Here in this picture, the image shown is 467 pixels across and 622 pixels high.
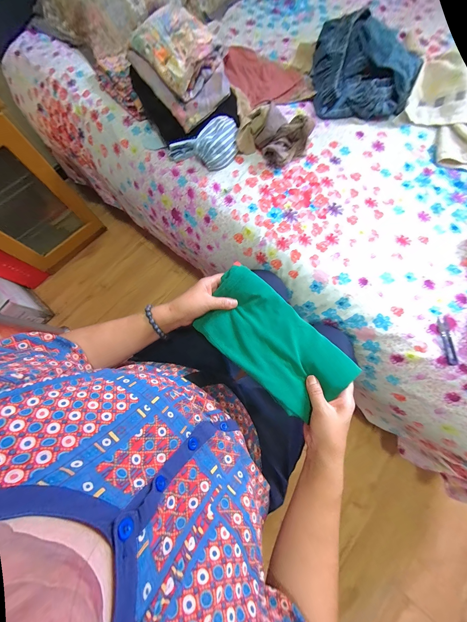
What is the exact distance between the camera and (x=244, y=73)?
0.62 meters

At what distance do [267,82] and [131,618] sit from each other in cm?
99.5

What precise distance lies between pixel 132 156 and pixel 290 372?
2.456ft

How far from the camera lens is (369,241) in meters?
0.52

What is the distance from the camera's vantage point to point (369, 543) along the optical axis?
2.496 ft

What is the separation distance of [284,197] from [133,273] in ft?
2.59

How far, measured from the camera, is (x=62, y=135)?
0.78 metres

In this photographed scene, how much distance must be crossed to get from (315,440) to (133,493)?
0.810 ft

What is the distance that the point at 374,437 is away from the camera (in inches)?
33.19

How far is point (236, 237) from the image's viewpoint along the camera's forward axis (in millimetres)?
579

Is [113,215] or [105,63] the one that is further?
[113,215]

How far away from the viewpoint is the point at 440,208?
0.52m

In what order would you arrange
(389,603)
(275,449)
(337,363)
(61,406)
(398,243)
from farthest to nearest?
(389,603), (398,243), (275,449), (337,363), (61,406)

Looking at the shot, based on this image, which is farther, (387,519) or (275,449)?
(387,519)

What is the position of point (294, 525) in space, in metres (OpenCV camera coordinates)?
(0.088, 0.307, 0.306)

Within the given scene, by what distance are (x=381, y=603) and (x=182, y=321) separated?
3.851 ft

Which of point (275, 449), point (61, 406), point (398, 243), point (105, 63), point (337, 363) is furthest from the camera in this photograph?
point (105, 63)

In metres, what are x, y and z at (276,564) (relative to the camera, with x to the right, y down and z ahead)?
(0.061, 0.358, 0.301)

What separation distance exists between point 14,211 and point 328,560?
49.47 inches

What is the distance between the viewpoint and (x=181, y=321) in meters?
0.39

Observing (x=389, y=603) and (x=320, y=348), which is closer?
(x=320, y=348)

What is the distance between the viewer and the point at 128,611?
14.2 centimetres

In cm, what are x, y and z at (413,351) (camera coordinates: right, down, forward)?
(38.9, 8.8, 46.4)
